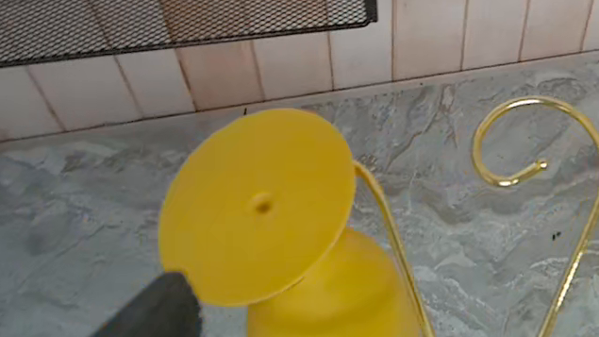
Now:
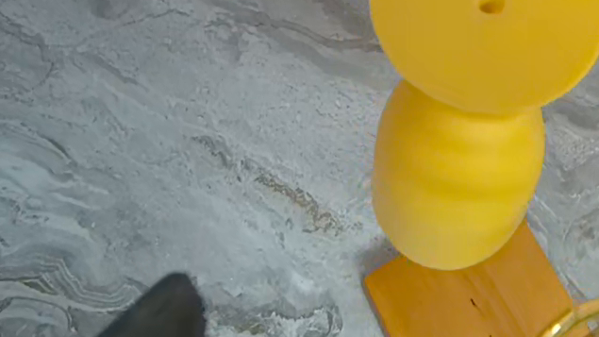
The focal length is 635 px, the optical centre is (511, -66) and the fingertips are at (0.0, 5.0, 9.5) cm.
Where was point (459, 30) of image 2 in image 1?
[242, 235]
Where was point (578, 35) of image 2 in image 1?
[330, 214]
